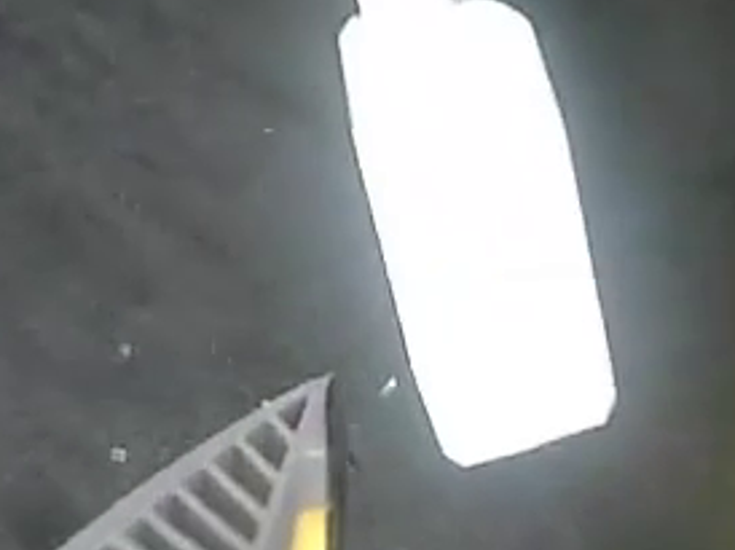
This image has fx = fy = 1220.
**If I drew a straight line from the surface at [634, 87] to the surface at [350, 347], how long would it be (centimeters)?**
5.4 cm.

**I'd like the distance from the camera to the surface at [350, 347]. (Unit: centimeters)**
17.2 cm.

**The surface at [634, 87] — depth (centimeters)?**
15.3 cm.

